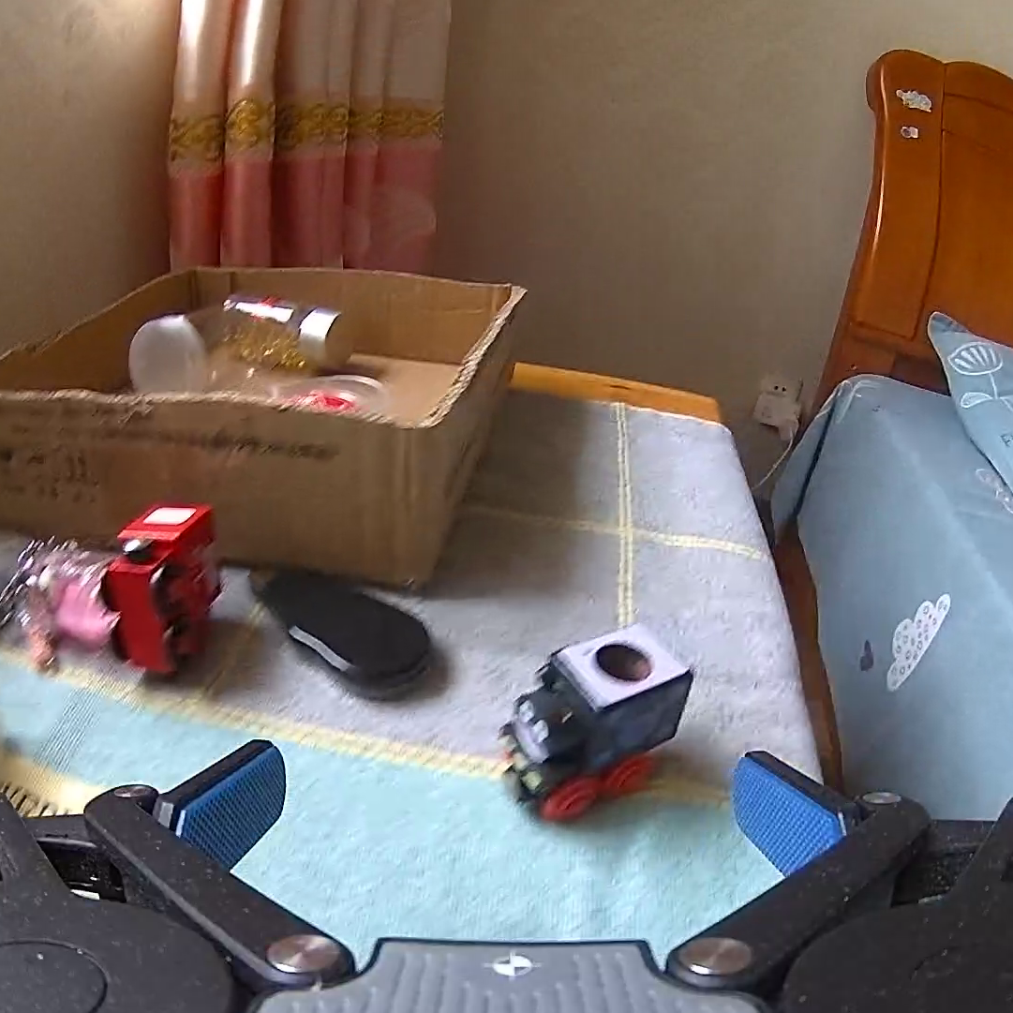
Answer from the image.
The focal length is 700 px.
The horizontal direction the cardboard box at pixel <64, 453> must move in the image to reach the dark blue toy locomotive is right.
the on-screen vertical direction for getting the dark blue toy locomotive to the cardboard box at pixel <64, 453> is up
